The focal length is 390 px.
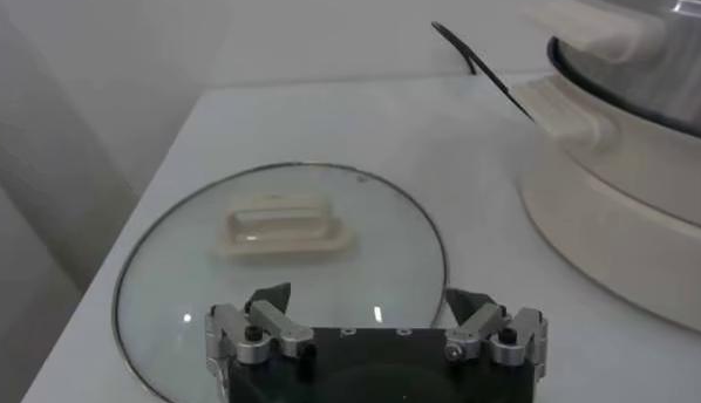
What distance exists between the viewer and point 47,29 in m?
0.53

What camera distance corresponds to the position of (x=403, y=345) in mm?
152

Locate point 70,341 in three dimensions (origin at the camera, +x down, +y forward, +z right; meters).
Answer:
(0.104, 0.282, -0.207)

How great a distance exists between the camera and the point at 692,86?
206 millimetres

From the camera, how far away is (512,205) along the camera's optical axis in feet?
1.24

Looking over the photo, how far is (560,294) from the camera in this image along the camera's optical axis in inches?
11.79

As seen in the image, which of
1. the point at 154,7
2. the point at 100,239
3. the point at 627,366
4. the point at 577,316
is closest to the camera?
the point at 627,366

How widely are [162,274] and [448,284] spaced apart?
0.23 metres

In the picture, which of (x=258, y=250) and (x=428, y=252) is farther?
(x=428, y=252)

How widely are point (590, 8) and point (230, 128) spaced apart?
41.6cm

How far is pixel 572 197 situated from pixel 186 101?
0.56 metres

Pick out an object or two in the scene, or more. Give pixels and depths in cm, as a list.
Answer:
- lid [280,271]: 31.7 cm

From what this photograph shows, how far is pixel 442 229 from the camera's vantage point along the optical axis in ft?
1.17

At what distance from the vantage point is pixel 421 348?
0.492 feet

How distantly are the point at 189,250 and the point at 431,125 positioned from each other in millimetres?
328

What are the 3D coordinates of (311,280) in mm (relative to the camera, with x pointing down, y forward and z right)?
(63, 309, -32)

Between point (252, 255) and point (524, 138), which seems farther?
point (524, 138)

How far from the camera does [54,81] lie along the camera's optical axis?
574 millimetres
